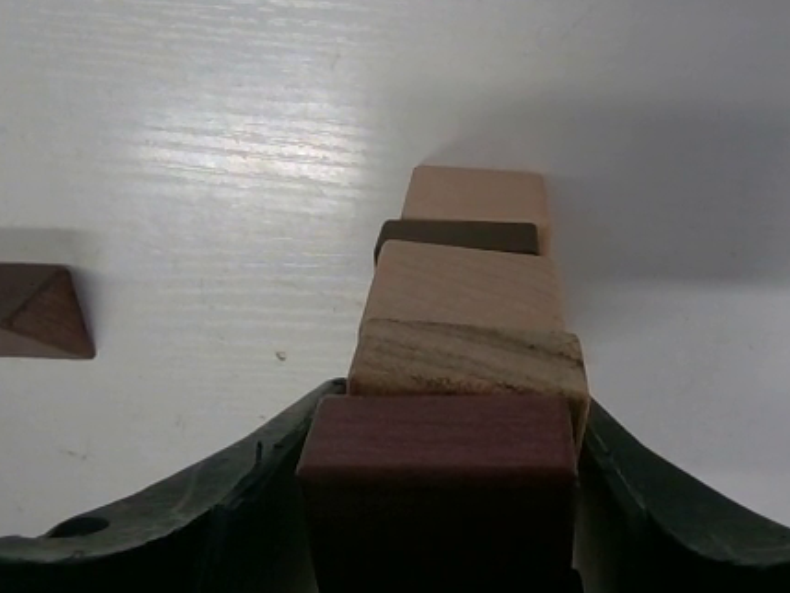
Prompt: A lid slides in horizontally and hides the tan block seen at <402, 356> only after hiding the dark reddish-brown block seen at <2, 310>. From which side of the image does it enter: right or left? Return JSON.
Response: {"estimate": "left"}

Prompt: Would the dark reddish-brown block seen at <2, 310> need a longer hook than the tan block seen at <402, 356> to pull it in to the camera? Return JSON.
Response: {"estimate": "yes"}

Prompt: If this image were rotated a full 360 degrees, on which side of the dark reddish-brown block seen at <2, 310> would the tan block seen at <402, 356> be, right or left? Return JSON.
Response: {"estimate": "right"}

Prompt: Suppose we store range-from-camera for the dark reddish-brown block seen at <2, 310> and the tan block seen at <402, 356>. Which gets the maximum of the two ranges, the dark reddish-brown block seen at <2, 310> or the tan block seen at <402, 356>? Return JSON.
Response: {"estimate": "the dark reddish-brown block"}

